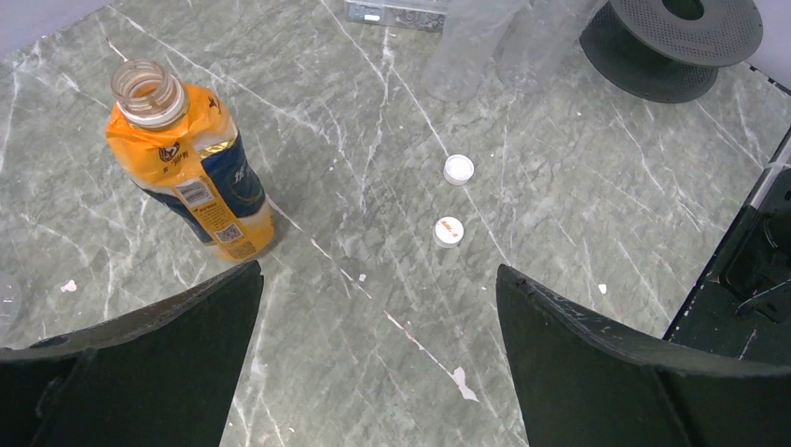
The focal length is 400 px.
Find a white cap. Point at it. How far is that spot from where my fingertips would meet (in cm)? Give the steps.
Where the fingertips would meet: at (377, 273), depth ~ 14.9 cm
White cap: at (449, 228), depth ~ 40.3 cm
Ahead = object depth - fingertip depth = 40.3 - 14.9 = 25.4 cm
Right of the fingertips ~ 6.1 cm
Down from the fingertips ~ -1.5 cm
Straight-line distance = sqrt(ahead**2 + right**2 + down**2) = sqrt(25.4**2 + 6.1**2 + (-1.5)**2) = 26.2 cm
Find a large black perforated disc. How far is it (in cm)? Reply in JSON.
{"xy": [713, 41], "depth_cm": 46.7}
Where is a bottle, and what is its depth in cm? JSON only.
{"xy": [173, 139], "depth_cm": 21.1}
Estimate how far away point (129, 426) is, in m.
0.076
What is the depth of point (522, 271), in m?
0.407
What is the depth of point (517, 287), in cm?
12.5
